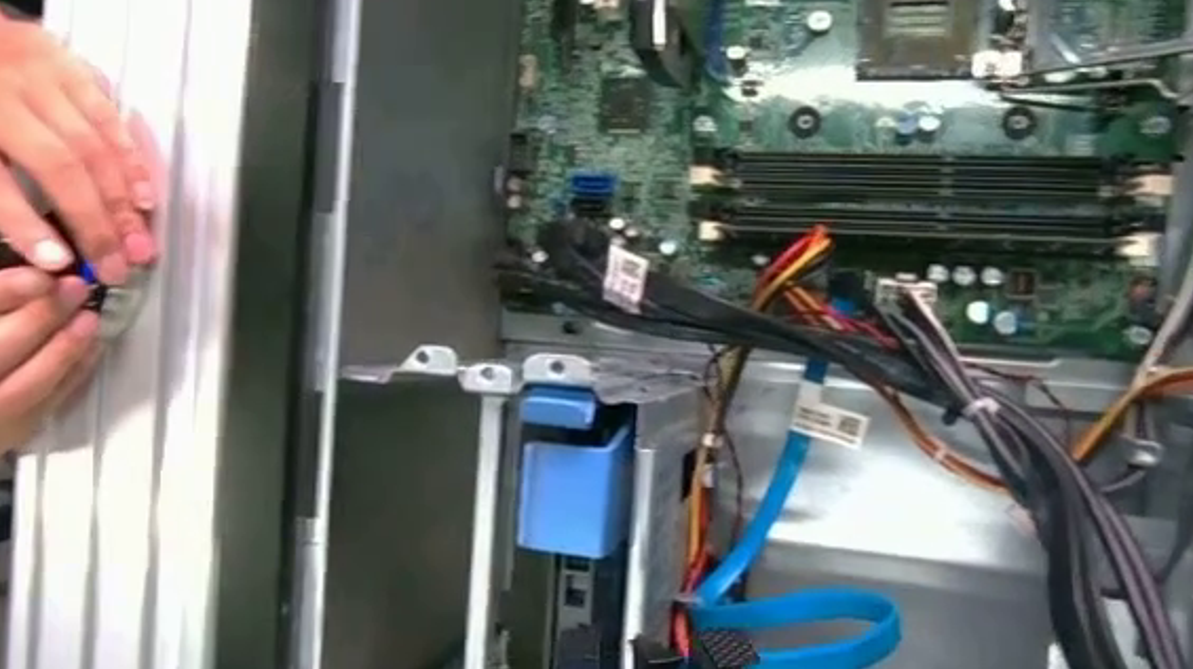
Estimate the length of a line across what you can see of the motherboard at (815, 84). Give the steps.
Real size ≈ 24.3 cm
Opposite edges: (520, 76), (1192, 95)
Apparent size = √((1192 − 520)² + (95 − 76)²) = 672 px
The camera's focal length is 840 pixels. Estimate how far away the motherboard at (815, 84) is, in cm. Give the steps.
Distance = focal length × real size / apparent size = 840 × 24.3 / 672 = 30.4 cm
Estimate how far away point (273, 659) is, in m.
0.206
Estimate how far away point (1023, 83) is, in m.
0.296
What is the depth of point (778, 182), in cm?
31.6
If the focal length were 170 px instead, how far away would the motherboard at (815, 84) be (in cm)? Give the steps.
Distance = focal length × real size / apparent size = 170 × 24.3 / 672 = 6.1 cm
